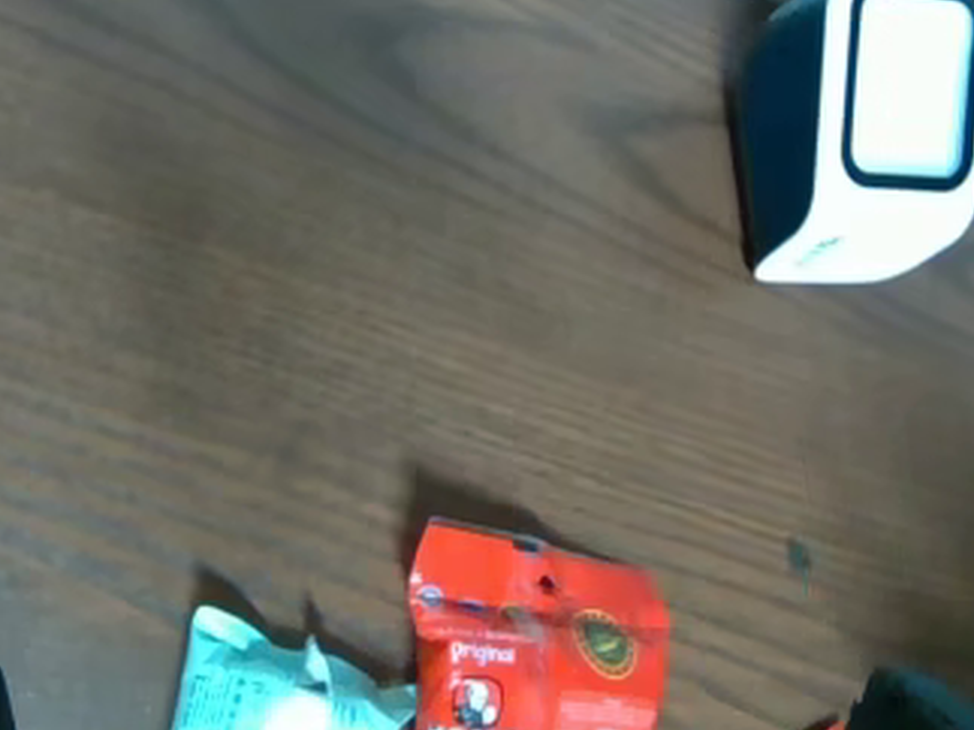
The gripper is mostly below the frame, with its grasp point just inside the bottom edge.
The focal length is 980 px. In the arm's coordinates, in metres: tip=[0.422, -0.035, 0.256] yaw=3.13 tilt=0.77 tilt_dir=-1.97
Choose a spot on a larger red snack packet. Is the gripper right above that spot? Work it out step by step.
Larger red snack packet: at (541, 616)
Spot straight below the gripper: (148, 642)
Gap right in the image ≈ 0.134 m
Gap up in the image ≈ 0.011 m
Image right, in the arm's axes = (cos(yaw), sin(yaw)) = (cos(3.13), sin(3.13)) = (-1.000, 0.012)
Image up, in the arm's axes = (-sin(yaw), cos(yaw)) = (-0.012, -1.000)
Move = gap right * image right + gap up * image up = 0.134 * (-1.000, 0.012) + 0.011 * (-0.012, -1.000) = (-0.134, -0.009) m
Goal = tip + move = (0.422, -0.035) + (-0.134, -0.009) = (0.288, -0.044) m
Length of the move = sqrt((-0.134)^2 + (-0.009)^2) = 0.134 m
Lined up (within 0.02 m)? 0.134 >= 0.02, so no
